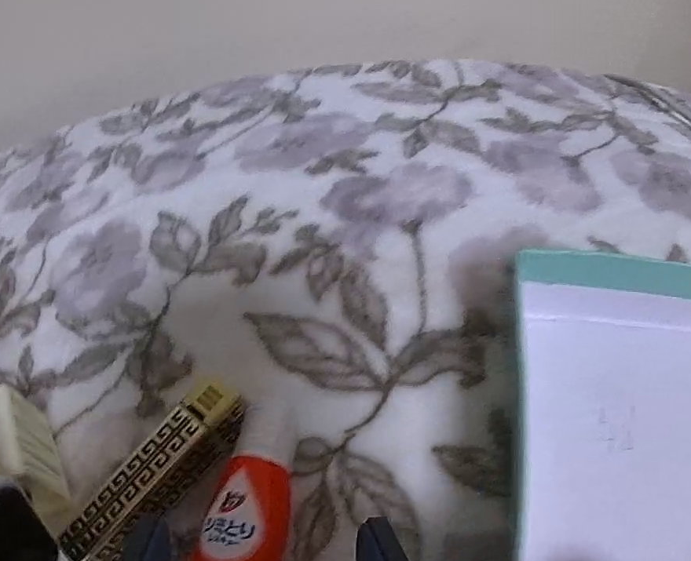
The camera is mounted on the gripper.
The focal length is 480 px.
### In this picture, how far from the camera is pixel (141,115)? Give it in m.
approx. 0.345 meters

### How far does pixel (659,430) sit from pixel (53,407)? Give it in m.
approx. 0.238 meters

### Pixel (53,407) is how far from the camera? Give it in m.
approx. 0.176 meters

